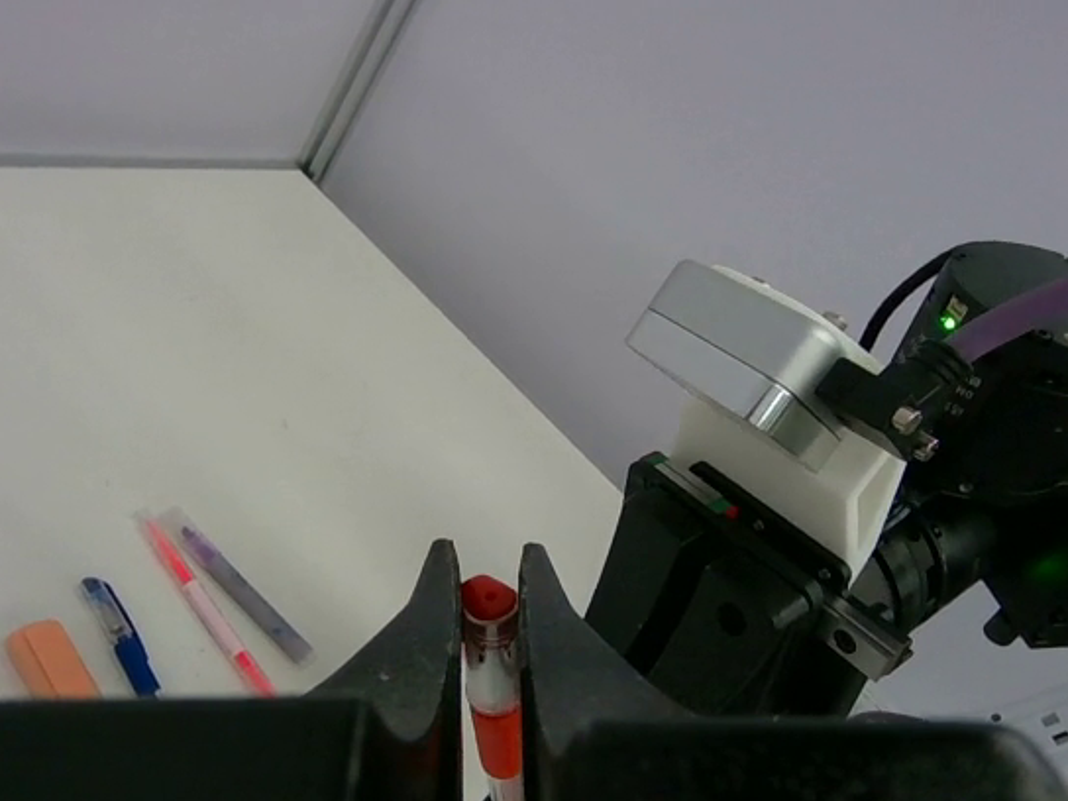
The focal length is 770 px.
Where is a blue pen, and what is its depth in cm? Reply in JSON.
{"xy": [118, 629], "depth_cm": 37.6}
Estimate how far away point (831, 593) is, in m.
0.181
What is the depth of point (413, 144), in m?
0.828
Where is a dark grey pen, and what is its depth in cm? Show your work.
Position in the image: (197, 542)
Edges: (167, 516), (307, 659)
Size in pixels = √((307 − 167)² + (659 − 516)²) = 200 px
Real size ≈ 11.6 cm
Depth = focal length × real size ÷ size in pixels = 770 × 11.6 ÷ 200 = 44.7 cm
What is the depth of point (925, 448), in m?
0.151
